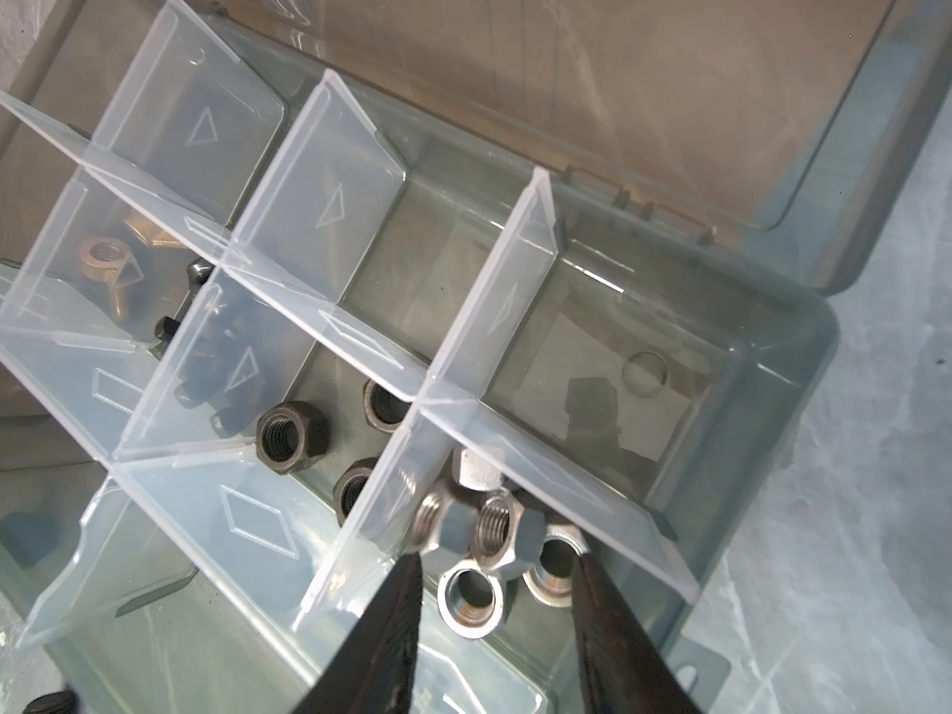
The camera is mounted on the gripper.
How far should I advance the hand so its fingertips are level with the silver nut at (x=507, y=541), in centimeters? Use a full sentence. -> To be level with the silver nut at (x=507, y=541), the gripper must still advance 2.2 cm.
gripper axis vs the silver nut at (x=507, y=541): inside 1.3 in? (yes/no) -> yes
